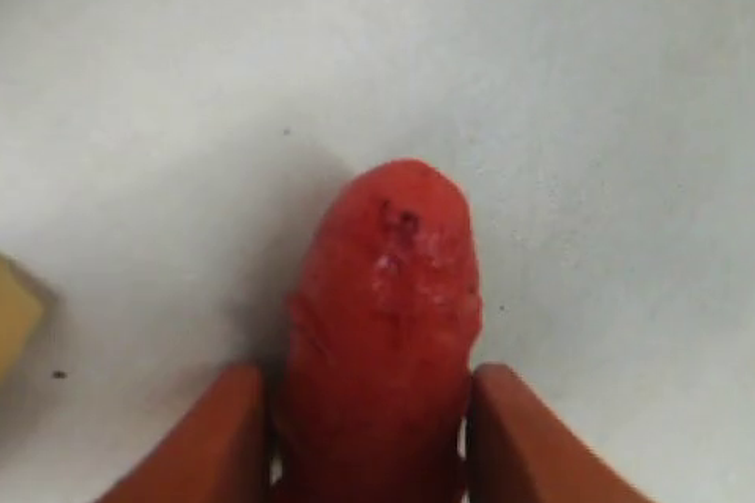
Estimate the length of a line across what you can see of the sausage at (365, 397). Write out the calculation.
Actual size ≈ 2.6 cm
Edges: (276, 390), (465, 406)
Size in pixels = √((465 − 276)² + (406 − 390)²) = 190 px
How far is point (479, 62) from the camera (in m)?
0.122
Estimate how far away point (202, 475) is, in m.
0.085
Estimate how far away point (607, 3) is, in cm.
12.7
